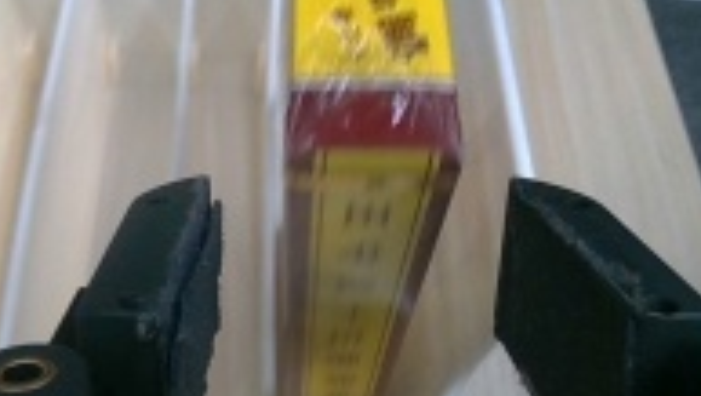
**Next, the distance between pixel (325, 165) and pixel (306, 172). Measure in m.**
0.003

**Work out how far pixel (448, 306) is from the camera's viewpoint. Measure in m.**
0.170

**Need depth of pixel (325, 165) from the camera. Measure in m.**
0.104

